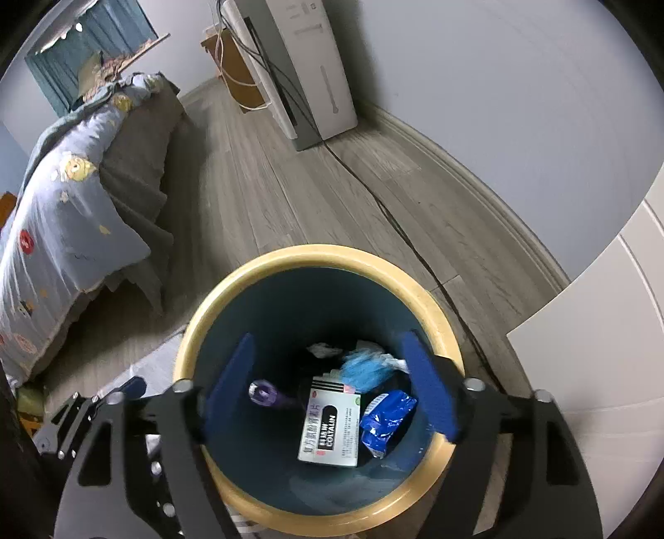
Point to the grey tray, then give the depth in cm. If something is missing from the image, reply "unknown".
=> unknown
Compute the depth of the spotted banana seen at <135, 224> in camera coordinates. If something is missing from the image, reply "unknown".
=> unknown
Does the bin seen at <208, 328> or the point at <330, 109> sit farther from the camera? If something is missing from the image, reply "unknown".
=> The point at <330, 109>
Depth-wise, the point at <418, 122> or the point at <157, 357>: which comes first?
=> The point at <157, 357>
